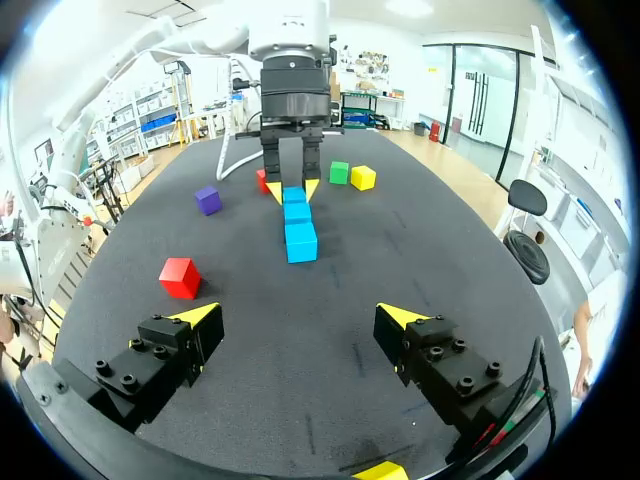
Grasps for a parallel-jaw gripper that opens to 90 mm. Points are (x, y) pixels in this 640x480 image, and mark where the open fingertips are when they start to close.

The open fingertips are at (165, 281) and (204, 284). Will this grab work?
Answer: Yes

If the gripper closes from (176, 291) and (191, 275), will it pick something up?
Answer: No

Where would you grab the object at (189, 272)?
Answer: [[166, 304], [202, 263]]

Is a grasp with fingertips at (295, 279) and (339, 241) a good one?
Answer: No

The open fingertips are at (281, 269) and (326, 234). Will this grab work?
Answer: Yes

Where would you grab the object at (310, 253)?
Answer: [[277, 250], [324, 244]]

